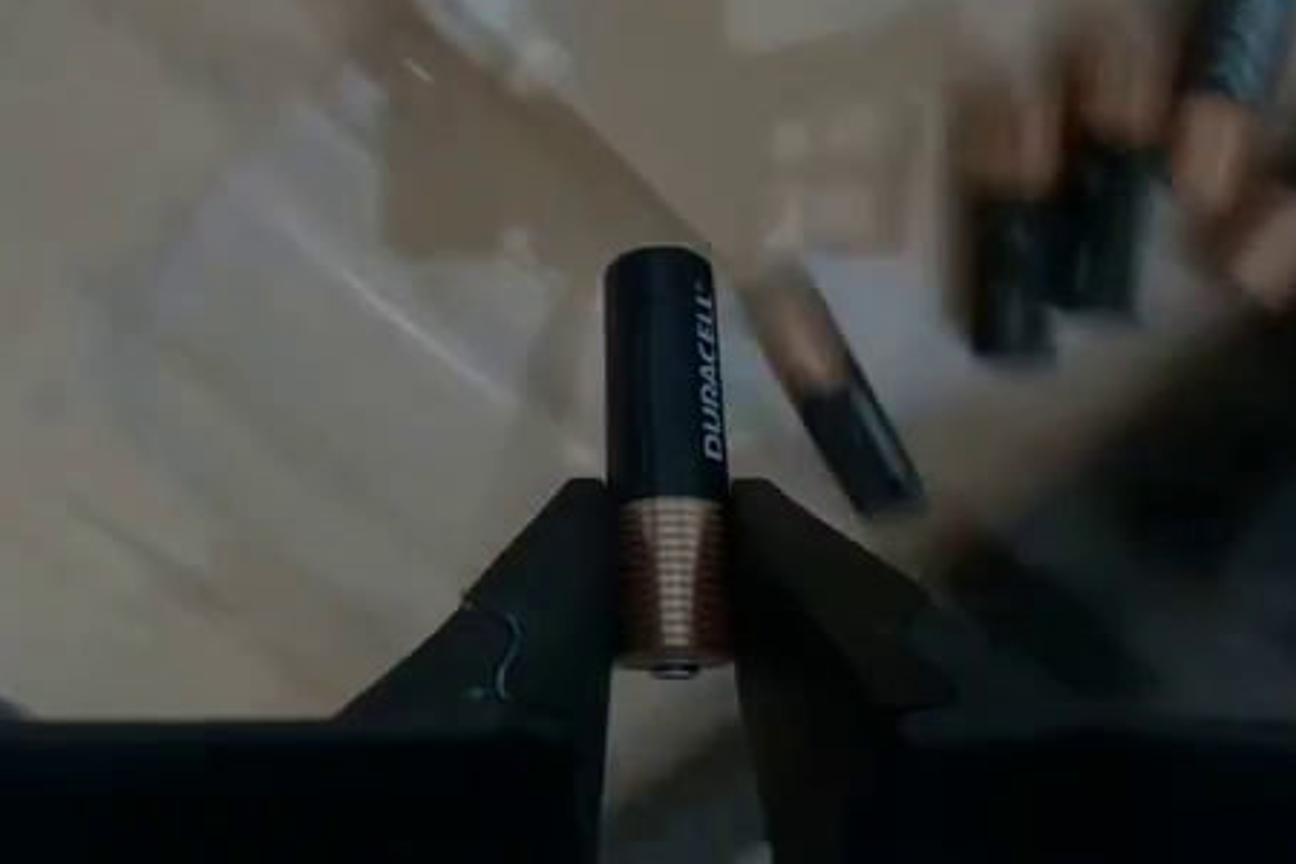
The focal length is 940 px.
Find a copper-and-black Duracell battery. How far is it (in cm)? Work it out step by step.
Location: (666, 407)
Opposite edges: (608, 465), (723, 460)
Span in pixels = √((723 - 608)² + (465 - 460)²) = 115 px
True span ≈ 1.3 cm
Distance = focal length · true span / span in pixels = 940 · 1.3 / 115 = 10.6 cm
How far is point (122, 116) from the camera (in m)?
0.17
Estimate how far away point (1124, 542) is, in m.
0.20
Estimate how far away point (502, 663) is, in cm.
6.3
